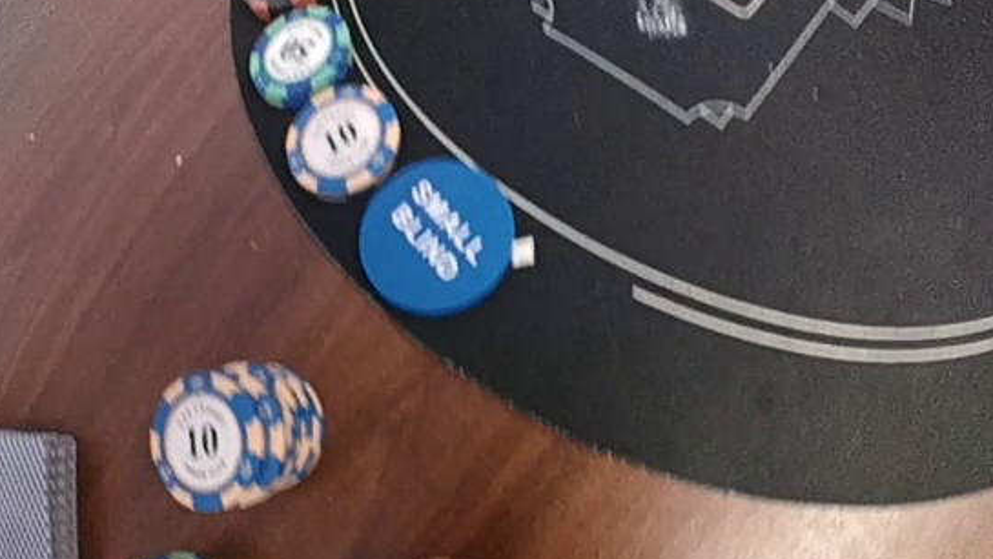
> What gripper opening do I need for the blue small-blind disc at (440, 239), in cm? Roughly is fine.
5cm
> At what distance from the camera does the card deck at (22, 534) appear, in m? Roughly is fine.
0.20m
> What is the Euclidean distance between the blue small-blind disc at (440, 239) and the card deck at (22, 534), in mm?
199mm
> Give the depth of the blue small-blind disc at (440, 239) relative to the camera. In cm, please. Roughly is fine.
18cm
